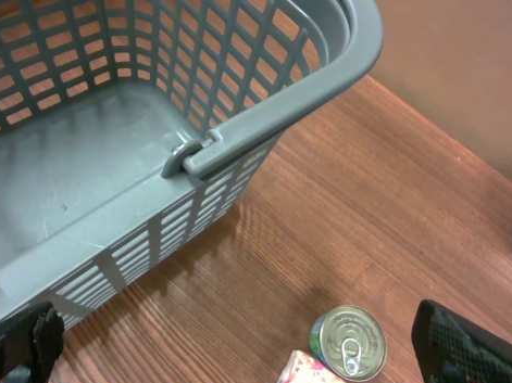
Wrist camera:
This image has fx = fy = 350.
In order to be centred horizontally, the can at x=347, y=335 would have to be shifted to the left.
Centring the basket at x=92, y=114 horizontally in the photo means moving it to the right.
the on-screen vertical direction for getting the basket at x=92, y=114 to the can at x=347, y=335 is down
